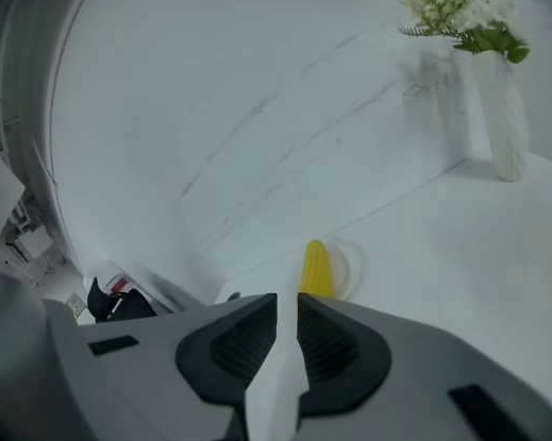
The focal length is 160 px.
If I'm looking through this camera, how far away is the corn seen at 316,265 (cm)?

29 centimeters

Guess how far the surface at 152,118 is from the lens. I need it in cm.

31 centimeters

What's the distance from my viewpoint to the surface at 174,205 (cm)?

44 centimeters

In this picture, how far from the camera is the surface at 384,269 (cm)?

22 centimeters

How far do you reckon the corn seen at 316,265 is from the surface at 197,155 (cm)?

35 centimeters

quick q: the surface at 197,155 under 70 centimeters from the cam? Answer yes or no.

yes

which of the surface at 170,166 and the surface at 274,142 does the camera see from farther away

the surface at 170,166

